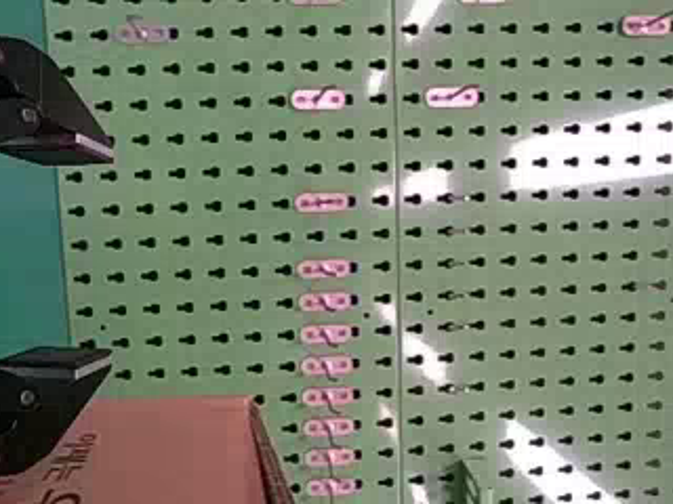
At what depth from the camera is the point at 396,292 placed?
69.1 centimetres

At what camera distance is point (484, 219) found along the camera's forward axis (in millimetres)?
697

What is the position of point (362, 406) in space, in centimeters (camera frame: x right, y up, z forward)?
(4.0, -23.8, 70.1)

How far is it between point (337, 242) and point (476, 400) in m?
0.33

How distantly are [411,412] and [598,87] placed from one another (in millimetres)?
563

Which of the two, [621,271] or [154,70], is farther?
[621,271]

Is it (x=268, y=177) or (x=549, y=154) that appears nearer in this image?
(x=268, y=177)

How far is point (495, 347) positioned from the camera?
0.72 m

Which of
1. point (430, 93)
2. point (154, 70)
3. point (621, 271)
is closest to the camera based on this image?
point (154, 70)

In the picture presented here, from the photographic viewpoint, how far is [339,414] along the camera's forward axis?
69.7 centimetres

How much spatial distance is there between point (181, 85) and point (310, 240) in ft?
0.94

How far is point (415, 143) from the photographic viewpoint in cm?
67.3

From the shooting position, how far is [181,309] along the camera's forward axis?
0.65 metres

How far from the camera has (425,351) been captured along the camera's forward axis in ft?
2.31

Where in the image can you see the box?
(173, 435)

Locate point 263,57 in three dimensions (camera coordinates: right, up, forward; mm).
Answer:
(-103, 275, 636)

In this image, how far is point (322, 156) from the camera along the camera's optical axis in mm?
658

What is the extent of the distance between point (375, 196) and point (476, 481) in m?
0.44
